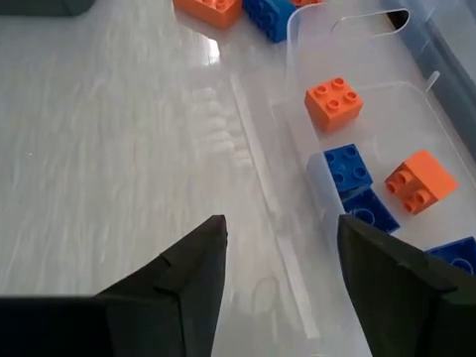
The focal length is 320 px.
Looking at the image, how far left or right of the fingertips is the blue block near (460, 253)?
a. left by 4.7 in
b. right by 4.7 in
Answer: b
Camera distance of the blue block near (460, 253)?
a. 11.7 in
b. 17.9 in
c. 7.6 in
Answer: c
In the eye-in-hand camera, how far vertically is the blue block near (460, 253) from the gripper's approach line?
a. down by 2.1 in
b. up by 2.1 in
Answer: a
